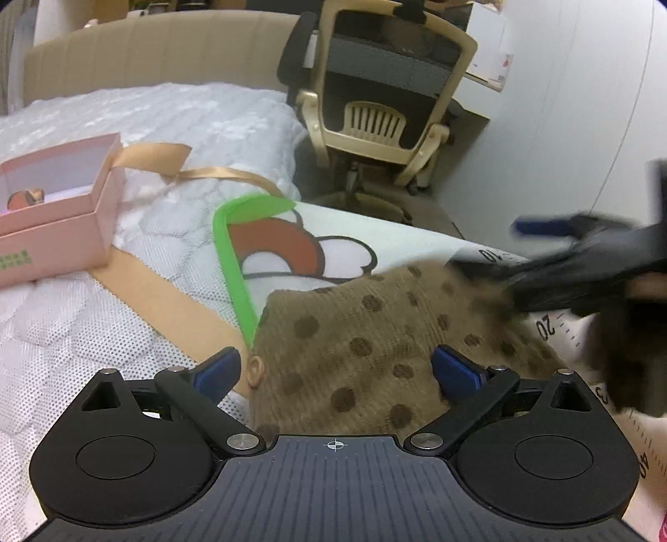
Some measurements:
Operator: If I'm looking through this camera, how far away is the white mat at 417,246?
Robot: It's about 28.4 centimetres away.
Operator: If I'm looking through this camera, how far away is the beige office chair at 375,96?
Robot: It's about 82.6 centimetres away.
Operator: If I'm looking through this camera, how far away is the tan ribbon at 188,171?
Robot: It's about 34.2 centimetres away.
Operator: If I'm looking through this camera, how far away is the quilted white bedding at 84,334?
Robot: It's about 15.5 centimetres away.
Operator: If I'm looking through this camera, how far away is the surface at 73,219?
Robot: It's about 16.8 centimetres away.
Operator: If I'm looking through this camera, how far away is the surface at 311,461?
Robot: It's about 5.5 centimetres away.
